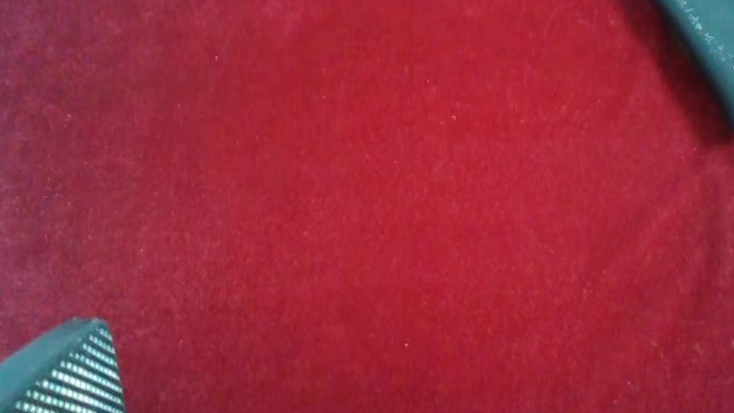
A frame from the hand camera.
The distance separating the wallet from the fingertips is 38.2 centimetres.
